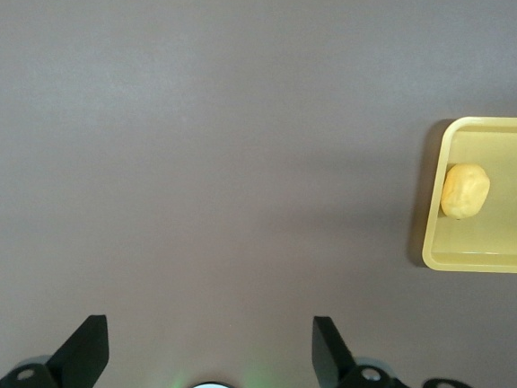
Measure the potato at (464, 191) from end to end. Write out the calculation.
Physical span ≈ 8.8 cm
Opposite edges: (458, 218), (472, 163)
Apparent span = √((472 - 458)² + (218 - 163)²) = 57 px
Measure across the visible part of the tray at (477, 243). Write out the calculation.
Physical span ≈ 25.9 cm
Opposite edges: (469, 117), (469, 270)
Apparent span = 270 - 117 = 153 px
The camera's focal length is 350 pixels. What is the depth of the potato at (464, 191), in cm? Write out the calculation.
Depth = focal length · physical span / apparent span = 350 · 8.8 / 57 = 54.0 cm
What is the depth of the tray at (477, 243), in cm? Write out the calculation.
Depth = focal length · physical span / apparent span = 350 · 25.9 / 153 = 59.2 cm
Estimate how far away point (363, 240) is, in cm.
61.0
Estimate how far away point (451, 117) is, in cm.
55.4
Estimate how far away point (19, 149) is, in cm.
59.6
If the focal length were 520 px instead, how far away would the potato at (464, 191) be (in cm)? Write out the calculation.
Depth = focal length · physical span / apparent span = 520 · 8.8 / 57 = 80.3 cm
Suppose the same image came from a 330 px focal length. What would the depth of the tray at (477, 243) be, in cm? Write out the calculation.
Depth = focal length · physical span / apparent span = 330 · 25.9 / 153 = 55.9 cm
